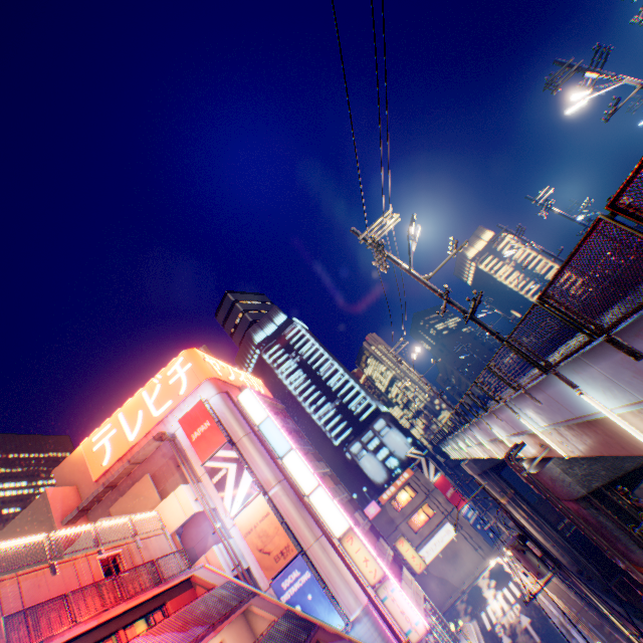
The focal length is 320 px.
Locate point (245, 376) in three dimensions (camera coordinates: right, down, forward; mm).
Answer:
(-9120, 6584, 38656)

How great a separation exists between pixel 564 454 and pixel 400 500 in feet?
124

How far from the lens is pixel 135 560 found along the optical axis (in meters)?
17.1

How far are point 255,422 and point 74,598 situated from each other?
50.9 feet

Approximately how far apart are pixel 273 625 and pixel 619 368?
60.7ft

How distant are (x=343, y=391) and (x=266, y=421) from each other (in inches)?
2090

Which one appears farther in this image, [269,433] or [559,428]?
[269,433]

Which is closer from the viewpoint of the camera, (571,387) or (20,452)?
(571,387)

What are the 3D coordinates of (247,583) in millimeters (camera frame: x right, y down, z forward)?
(-4565, 16179, 19875)

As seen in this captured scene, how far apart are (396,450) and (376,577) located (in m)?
52.3

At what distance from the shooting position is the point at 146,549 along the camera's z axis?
18.1m

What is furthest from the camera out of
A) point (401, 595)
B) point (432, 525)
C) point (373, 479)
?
point (373, 479)

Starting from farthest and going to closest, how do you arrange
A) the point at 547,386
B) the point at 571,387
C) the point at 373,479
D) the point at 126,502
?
1. the point at 373,479
2. the point at 126,502
3. the point at 547,386
4. the point at 571,387

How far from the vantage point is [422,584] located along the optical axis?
38969mm

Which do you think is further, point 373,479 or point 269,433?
point 373,479

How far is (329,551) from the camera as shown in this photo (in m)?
21.4

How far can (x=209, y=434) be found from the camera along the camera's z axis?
25375 millimetres

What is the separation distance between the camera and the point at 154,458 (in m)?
26.8

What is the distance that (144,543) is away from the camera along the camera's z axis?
18281 millimetres

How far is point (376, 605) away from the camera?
20.1 m

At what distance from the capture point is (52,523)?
2436cm

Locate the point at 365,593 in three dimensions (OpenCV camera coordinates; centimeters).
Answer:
(278, 1729, 2045)

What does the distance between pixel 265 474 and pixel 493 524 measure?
34836 millimetres
